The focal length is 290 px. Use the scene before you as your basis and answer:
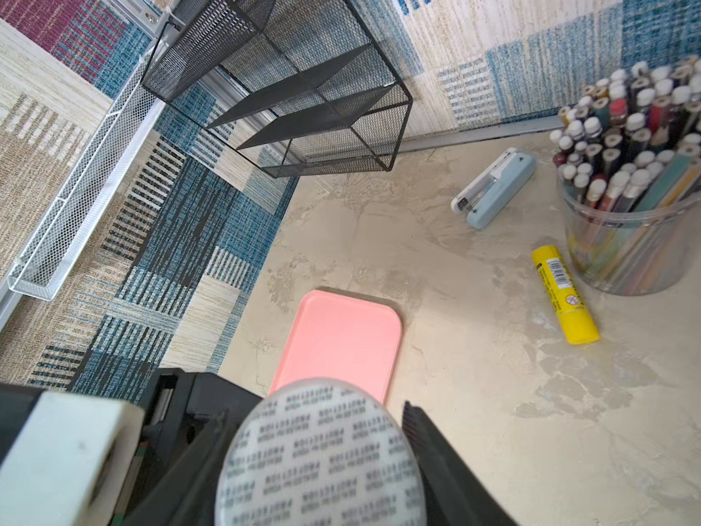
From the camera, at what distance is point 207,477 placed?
0.204 feet

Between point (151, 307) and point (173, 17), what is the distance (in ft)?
1.681

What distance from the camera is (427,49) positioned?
433 millimetres

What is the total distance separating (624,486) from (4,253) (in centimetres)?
83.6

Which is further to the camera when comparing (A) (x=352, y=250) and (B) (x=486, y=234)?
(A) (x=352, y=250)

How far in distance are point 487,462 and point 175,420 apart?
32.1 cm

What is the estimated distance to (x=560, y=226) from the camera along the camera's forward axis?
37.8 centimetres

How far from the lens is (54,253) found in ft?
1.420

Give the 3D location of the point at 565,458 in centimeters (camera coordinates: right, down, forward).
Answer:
(19.8, 17.0, 30.0)

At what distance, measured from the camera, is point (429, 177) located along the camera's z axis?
521 mm

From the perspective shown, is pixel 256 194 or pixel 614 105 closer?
pixel 614 105

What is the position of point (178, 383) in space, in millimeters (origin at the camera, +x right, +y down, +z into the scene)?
(-97, 63, 157)

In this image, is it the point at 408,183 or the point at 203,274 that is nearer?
the point at 408,183

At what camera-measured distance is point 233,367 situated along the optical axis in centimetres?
63.6

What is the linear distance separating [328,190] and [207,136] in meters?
0.301

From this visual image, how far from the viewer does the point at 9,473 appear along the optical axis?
0.200ft

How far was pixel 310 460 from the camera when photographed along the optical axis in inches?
2.62

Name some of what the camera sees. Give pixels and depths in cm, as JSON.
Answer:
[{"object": "yellow glue stick", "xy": [564, 296], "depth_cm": 32.6}]
